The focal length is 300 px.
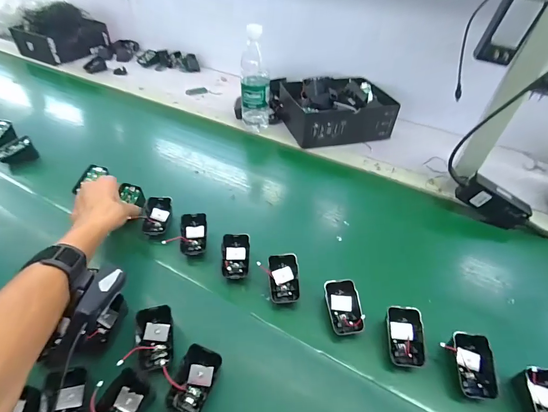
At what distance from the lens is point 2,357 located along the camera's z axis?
0.775 ft

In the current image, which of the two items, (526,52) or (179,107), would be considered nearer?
(526,52)

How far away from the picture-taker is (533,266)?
686mm

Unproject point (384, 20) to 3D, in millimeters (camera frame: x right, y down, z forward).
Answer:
(270, -452, 736)

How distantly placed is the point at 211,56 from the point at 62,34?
510 millimetres

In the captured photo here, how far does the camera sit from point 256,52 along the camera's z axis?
65.3 centimetres

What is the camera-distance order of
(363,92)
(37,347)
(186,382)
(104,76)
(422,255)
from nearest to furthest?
1. (37,347)
2. (186,382)
3. (422,255)
4. (363,92)
5. (104,76)

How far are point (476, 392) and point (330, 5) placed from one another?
2.944 ft

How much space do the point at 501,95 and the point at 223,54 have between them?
0.827m

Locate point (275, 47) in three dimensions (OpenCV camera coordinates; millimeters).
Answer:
(3, -496, 944)

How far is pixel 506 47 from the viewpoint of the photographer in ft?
1.413

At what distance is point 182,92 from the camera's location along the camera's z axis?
0.898 meters

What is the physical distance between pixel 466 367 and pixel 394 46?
69.1 cm

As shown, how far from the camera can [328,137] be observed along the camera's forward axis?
699 millimetres

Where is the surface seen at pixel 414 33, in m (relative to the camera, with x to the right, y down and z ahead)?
(0.316, -0.387, 0.678)

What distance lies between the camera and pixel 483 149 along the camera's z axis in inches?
20.78

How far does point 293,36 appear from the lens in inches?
35.87

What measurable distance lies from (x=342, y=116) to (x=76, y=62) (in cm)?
95.0

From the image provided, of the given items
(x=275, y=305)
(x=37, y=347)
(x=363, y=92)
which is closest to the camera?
(x=37, y=347)

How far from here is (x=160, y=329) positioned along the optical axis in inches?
14.98

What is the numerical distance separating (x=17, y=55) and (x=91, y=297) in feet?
4.016

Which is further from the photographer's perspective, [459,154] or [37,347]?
[459,154]

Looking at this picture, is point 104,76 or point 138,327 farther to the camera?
point 104,76
